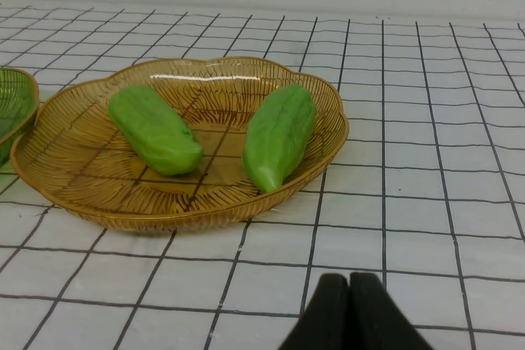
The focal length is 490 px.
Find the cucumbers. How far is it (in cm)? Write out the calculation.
Pixel: (155, 129)
Endpoints: (133, 148), (177, 113)
Apparent size = √((177 - 133)² + (148 - 113)²) = 56 px
Physical size ≈ 4.5 cm
Distance from the camera = focal length · physical size / apparent size = 490 · 4.5 / 56 = 39.4 cm
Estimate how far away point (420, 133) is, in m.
0.456
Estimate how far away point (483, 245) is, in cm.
33.6
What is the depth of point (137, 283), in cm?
30.4
